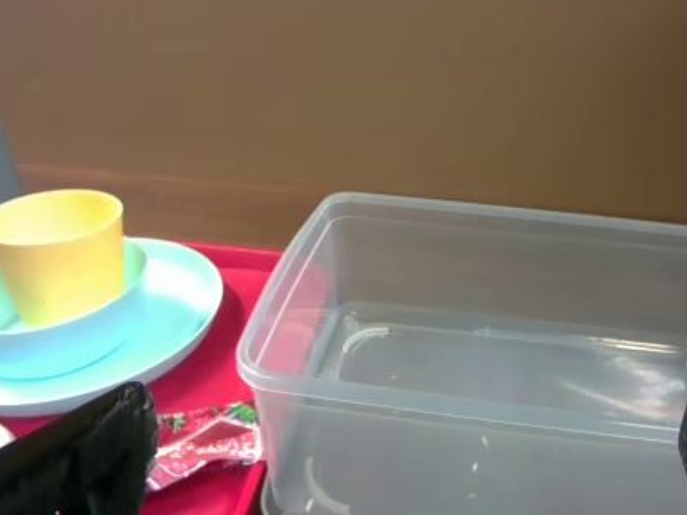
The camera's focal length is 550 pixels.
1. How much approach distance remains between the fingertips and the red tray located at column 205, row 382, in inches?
7.5in.
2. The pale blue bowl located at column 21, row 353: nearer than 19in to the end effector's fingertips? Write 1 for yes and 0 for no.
1
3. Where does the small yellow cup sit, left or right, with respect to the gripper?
Left.
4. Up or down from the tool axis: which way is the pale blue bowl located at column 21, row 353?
Down.
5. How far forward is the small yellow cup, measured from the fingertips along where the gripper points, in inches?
9.8in.
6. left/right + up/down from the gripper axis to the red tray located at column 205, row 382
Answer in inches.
5.3in left, 6.6in down.
